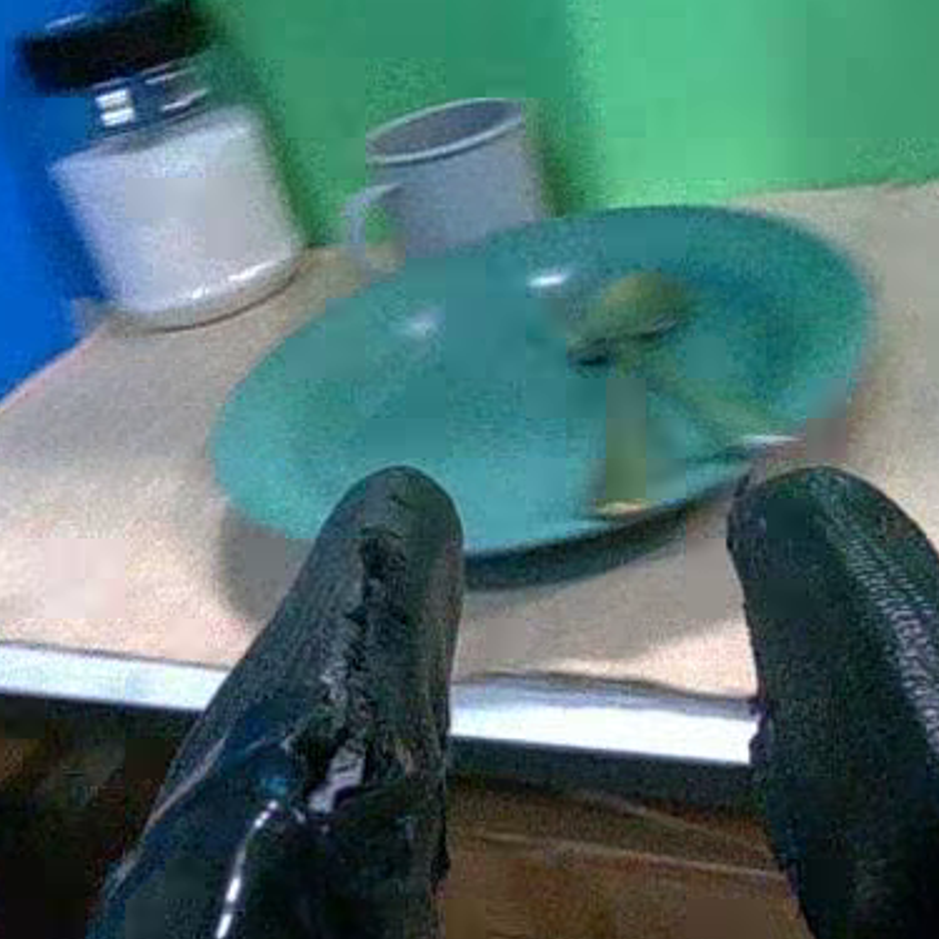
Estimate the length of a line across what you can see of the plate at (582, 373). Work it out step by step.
True size ≈ 22.3 cm
Edge pixels: (221, 483), (864, 289)
Size in pixels = √((864 − 221)² + (483 − 289)²) = 672 px
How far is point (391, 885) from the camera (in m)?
0.07
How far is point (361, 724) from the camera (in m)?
0.07
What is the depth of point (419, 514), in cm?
9.6
